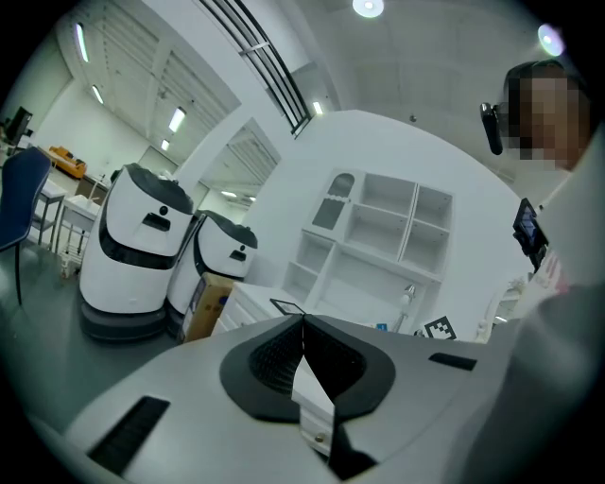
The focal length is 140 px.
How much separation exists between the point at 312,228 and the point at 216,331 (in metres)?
0.91

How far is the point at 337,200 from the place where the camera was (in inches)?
41.01

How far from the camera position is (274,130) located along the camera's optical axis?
1.73 metres

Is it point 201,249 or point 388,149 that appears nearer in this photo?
point 201,249

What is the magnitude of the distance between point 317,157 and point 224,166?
3.29m

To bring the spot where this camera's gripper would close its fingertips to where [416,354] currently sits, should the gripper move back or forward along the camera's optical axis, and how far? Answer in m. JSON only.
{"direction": "back", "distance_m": 0.062}

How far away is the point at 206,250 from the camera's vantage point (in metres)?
0.95

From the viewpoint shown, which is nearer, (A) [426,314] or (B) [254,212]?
(A) [426,314]

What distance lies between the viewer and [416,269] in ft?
2.25

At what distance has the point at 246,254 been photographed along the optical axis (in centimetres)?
119.0

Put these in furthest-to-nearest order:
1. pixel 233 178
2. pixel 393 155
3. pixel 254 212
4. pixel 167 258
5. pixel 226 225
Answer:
1. pixel 233 178
2. pixel 254 212
3. pixel 393 155
4. pixel 226 225
5. pixel 167 258

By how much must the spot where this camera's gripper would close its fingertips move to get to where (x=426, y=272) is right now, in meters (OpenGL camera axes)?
(0.701, -0.112, -0.540)

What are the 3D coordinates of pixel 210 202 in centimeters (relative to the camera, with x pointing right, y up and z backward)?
(-405.4, 182.0, -562.6)

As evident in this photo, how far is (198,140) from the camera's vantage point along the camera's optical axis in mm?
2628

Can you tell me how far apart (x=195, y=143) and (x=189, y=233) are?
3.58m

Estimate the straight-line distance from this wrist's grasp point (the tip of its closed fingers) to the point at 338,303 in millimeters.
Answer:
1027

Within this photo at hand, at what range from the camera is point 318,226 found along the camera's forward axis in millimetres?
1034

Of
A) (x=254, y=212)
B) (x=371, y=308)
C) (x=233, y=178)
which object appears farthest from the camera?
(x=233, y=178)

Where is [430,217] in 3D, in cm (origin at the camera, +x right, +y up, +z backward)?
(103.5, 20.6, -91.0)

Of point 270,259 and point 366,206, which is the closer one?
point 366,206

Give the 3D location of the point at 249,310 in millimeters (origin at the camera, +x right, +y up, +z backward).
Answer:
(-252, -323, -630)

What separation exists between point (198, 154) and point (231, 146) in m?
1.60

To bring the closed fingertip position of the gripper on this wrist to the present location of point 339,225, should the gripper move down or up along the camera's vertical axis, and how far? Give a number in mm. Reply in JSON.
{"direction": "up", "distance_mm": 179}

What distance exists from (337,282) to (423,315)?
0.68 metres

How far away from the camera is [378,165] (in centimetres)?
127.3

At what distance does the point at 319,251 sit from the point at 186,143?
477.8 cm

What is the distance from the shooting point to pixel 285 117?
1973 mm
